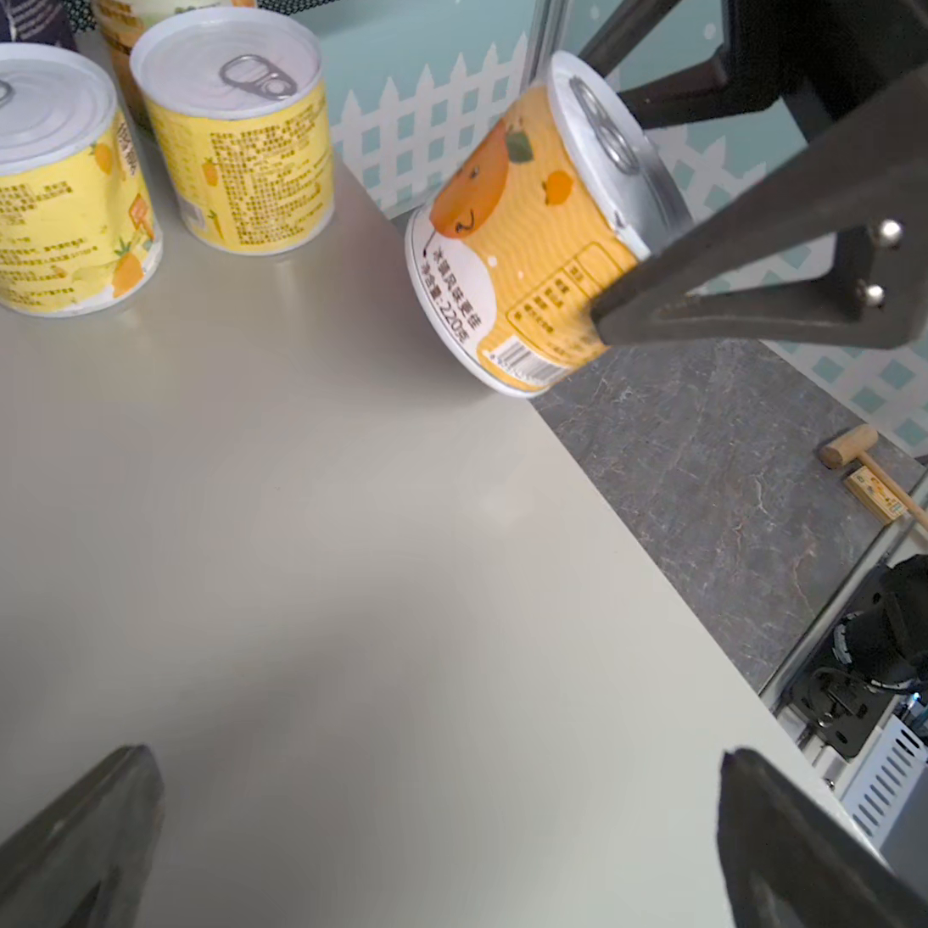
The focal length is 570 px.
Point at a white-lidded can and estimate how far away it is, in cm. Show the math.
Location: (229, 64)
Endpoints: (163, 156), (326, 100)
Apparent span = sqrt((326 - 163)^2 + (156 - 100)^2) = 172 px
Real span: about 6.9 cm
Distance = focal length * real span / apparent span = 570 * 6.9 / 172 = 22.9 cm
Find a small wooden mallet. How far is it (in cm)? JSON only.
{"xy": [851, 446], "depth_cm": 66.5}
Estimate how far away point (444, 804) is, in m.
0.16
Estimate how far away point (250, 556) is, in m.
0.19
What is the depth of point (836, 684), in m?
0.53
